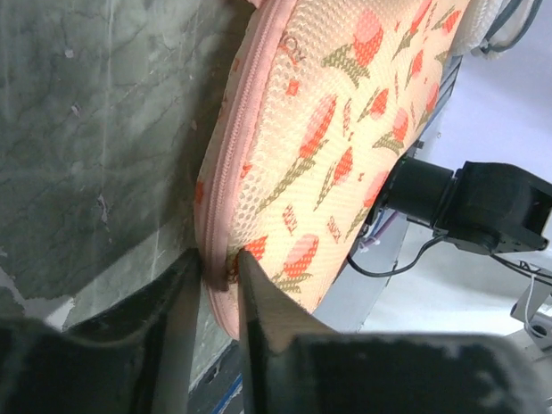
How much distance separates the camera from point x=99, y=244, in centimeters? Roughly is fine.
From the look of it, point x=99, y=244 is 13 centimeters from the camera.
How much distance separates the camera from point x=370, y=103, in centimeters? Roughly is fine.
From the look of it, point x=370, y=103 is 20 centimeters from the camera.
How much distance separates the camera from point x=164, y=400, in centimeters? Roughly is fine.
From the look of it, point x=164, y=400 is 7 centimeters from the camera.
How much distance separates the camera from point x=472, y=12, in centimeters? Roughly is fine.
From the look of it, point x=472, y=12 is 32 centimeters from the camera.
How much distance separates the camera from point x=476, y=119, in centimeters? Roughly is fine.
From the look of it, point x=476, y=119 is 67 centimeters from the camera.
